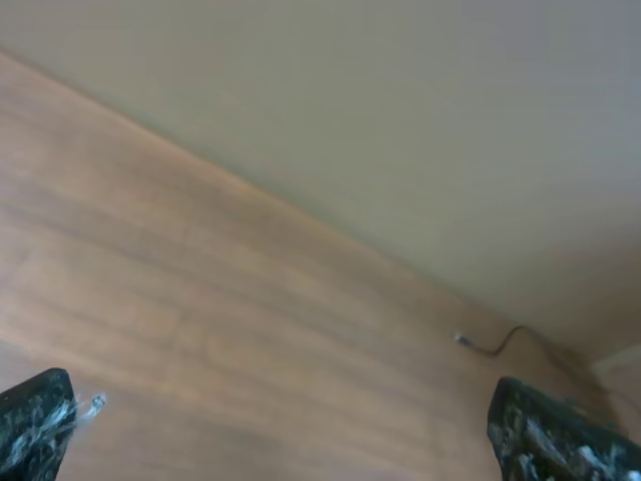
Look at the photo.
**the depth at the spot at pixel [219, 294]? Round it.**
About 51 cm.

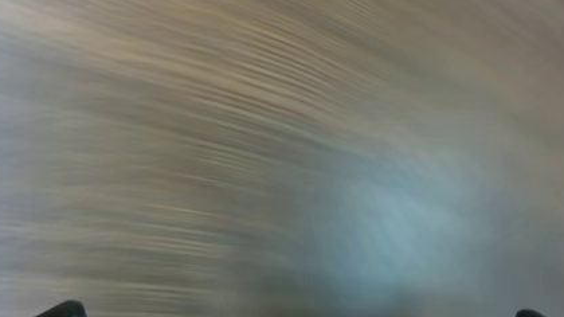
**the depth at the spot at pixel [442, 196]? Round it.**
About 26 cm.

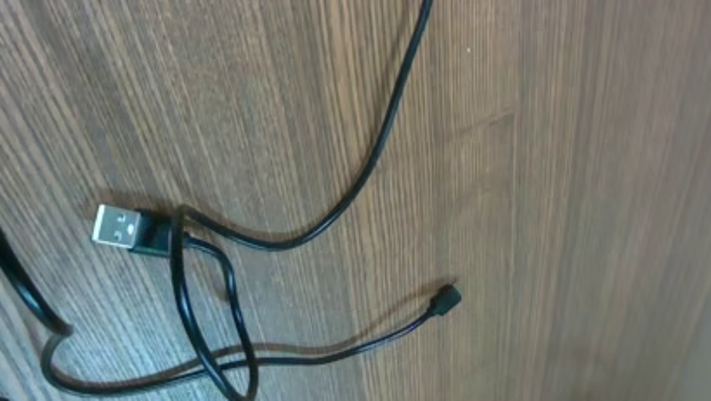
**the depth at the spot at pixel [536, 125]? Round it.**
About 29 cm.

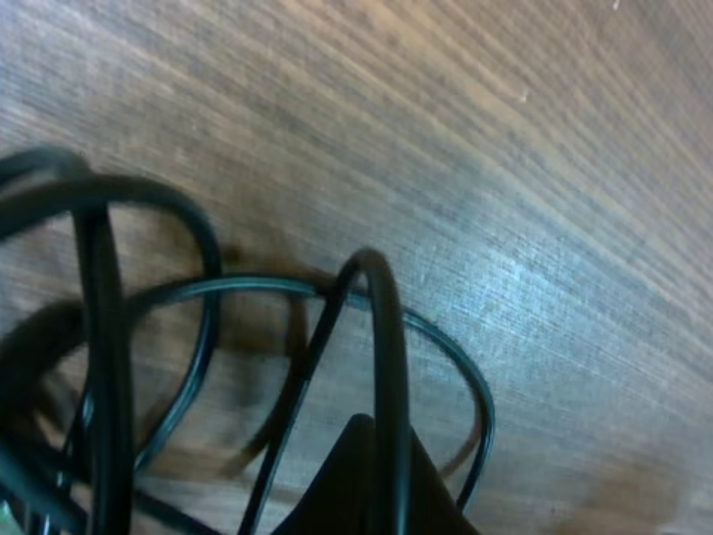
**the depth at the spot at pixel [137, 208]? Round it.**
About 8 cm.

